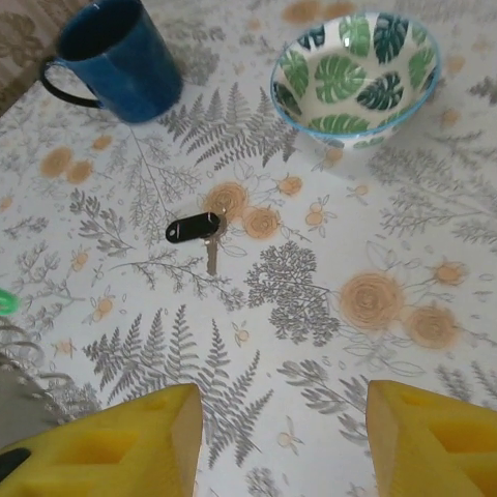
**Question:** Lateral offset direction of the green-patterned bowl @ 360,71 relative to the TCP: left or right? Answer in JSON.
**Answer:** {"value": "right"}

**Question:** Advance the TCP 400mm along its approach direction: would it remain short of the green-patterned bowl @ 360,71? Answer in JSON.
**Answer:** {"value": false}

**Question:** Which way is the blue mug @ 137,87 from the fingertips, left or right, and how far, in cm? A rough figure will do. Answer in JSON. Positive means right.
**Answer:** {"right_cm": -13}

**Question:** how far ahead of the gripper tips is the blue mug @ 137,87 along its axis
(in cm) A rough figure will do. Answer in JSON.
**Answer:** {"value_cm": 33}

